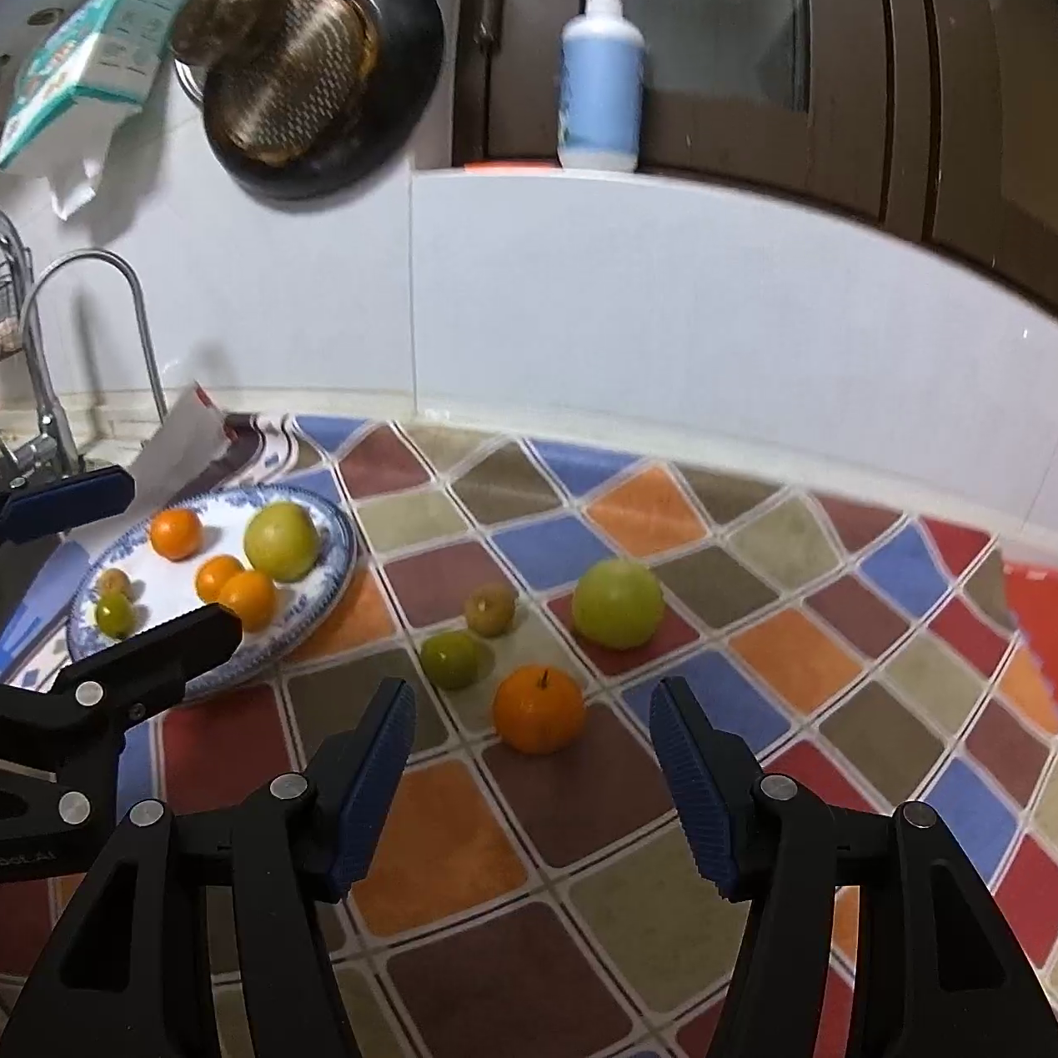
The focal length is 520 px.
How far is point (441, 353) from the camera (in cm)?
38.9
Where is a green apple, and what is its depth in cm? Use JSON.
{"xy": [282, 539], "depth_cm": 28.3}
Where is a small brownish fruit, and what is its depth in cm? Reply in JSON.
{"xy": [490, 610], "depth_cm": 27.2}
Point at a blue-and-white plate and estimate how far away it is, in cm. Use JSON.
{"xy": [338, 550], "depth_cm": 31.7}
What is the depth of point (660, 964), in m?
0.14
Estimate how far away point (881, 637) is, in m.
0.29
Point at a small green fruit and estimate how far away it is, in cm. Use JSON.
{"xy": [453, 659], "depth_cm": 24.4}
